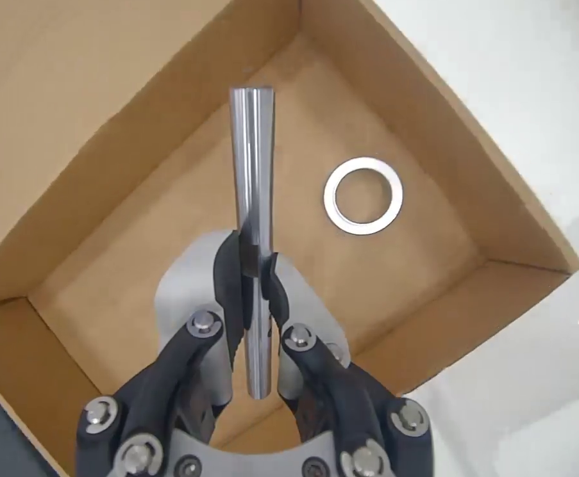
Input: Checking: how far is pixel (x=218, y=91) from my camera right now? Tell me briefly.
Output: 20.7 cm from the camera.
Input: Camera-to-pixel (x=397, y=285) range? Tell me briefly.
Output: About 23.1 cm from the camera.
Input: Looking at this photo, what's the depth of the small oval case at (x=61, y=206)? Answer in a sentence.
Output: The camera can't see the small oval case from here.
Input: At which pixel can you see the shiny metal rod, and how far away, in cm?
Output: (x=251, y=175), 11.6 cm
